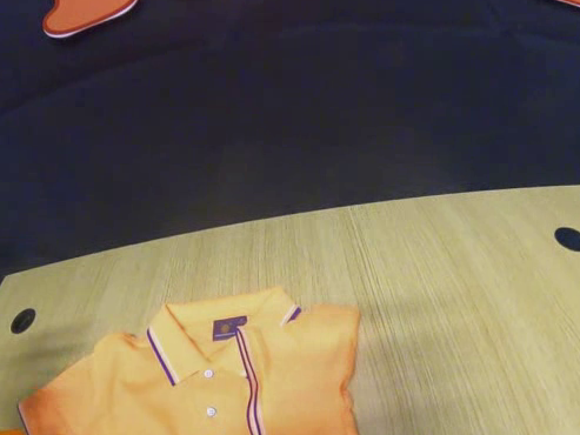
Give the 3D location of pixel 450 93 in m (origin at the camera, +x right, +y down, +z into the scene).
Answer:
(0.187, -0.180, 0.409)

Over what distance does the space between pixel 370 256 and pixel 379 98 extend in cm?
22.4

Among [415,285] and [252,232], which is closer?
[415,285]

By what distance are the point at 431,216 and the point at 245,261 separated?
0.272 metres

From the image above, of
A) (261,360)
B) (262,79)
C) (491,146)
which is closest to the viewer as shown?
(261,360)

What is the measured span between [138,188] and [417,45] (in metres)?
0.413

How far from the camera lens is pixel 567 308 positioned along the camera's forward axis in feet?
1.112

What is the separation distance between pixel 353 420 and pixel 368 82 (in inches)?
15.61

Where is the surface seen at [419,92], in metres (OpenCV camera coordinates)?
(0.148, -0.176, 0.412)

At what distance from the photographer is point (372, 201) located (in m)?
0.561

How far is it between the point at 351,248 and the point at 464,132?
0.773 ft

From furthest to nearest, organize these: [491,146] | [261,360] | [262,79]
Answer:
1. [491,146]
2. [262,79]
3. [261,360]

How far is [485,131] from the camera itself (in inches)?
17.72

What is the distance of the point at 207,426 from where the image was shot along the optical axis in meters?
0.289

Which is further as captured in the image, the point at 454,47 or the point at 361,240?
the point at 361,240

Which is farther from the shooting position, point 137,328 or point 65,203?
point 65,203

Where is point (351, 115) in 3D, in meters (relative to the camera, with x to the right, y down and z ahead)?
(0.072, -0.143, 0.442)

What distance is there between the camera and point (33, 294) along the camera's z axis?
51.9 cm

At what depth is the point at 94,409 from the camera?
1.048 ft

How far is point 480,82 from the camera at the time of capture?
39.1cm

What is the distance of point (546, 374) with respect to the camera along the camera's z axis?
0.908 feet

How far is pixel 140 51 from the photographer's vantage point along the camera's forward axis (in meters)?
0.362

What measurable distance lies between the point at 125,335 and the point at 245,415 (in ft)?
0.626
